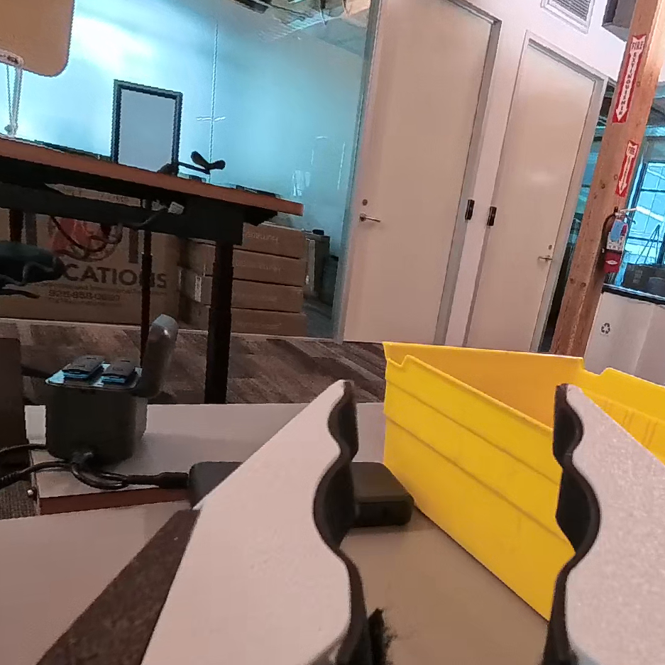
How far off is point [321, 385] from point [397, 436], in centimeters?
~281.9 cm.
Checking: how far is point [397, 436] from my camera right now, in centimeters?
~39.7 cm.
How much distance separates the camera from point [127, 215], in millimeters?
~1581 mm.
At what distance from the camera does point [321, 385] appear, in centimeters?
~320.5 cm.
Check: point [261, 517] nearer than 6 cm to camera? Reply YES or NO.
NO.
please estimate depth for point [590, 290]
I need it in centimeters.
~357.6 cm.
